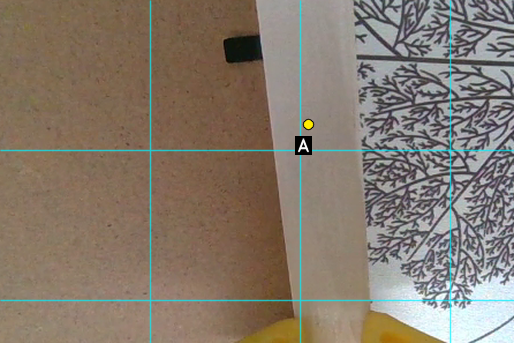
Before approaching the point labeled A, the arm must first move 4 mm left and 44 mm up.
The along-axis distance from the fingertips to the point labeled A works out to 11 mm.
